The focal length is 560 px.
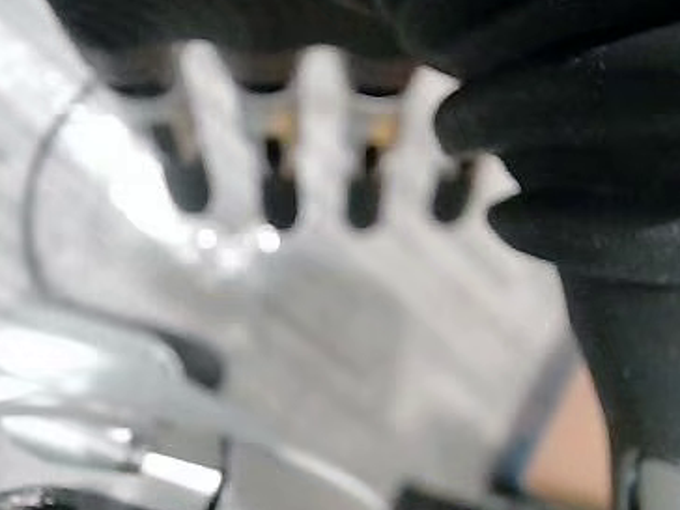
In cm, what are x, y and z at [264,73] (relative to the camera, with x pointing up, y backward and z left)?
(3.7, -12.5, 1.6)

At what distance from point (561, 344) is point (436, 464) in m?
0.236

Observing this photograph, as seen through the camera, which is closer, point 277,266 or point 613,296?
point 613,296

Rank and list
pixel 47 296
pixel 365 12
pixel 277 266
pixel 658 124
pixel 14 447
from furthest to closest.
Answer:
1. pixel 277 266
2. pixel 47 296
3. pixel 14 447
4. pixel 365 12
5. pixel 658 124

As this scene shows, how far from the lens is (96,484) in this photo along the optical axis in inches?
5.46

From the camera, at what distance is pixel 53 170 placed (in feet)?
1.717

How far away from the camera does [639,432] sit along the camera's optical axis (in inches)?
2.78

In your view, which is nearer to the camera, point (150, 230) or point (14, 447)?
point (14, 447)

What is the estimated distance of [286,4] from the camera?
0.321 ft

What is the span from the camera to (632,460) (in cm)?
7.3

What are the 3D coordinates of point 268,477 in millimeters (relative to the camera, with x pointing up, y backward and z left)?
(-55, -134, 18)

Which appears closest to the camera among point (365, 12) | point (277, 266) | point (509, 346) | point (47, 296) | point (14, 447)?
point (365, 12)

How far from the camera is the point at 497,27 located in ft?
0.220

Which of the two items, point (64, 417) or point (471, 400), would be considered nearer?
point (64, 417)

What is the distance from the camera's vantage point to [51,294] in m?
0.501

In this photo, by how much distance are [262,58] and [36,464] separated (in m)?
0.117

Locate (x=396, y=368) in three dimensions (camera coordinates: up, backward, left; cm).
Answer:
(-13.5, -66.1, -6.7)

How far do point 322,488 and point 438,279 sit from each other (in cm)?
58.5

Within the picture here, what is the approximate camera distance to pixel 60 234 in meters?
0.515

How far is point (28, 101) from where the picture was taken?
52.5cm

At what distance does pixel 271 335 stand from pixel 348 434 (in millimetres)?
144

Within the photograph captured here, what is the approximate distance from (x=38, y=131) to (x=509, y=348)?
0.591m

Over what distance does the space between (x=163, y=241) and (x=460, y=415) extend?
410 mm
